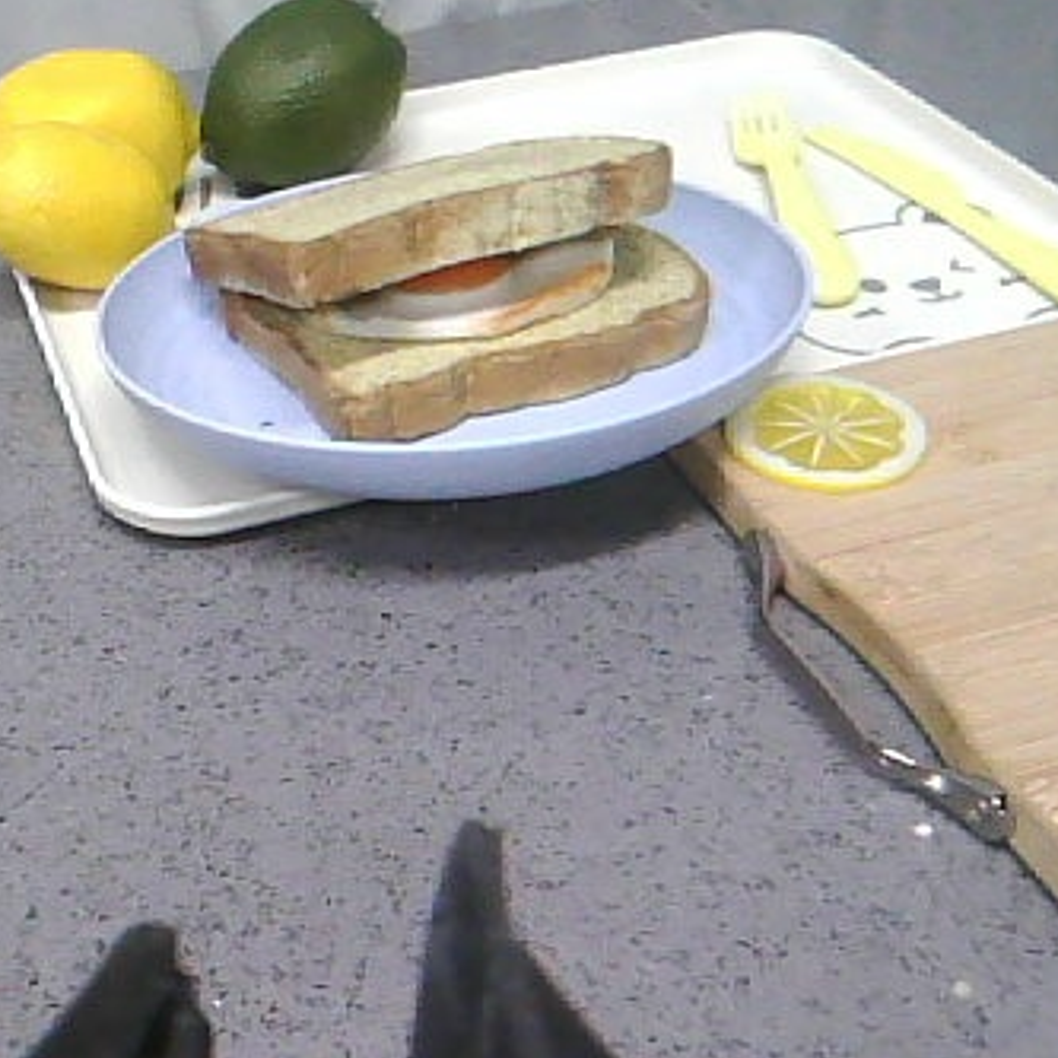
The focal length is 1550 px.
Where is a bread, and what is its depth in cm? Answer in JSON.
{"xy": [363, 233], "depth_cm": 43.8}
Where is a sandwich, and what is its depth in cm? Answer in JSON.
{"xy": [440, 293], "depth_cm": 47.0}
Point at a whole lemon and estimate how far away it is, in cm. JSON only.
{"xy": [65, 198], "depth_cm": 54.3}
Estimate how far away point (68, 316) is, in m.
0.57
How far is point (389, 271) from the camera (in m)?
0.44
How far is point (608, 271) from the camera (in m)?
0.49
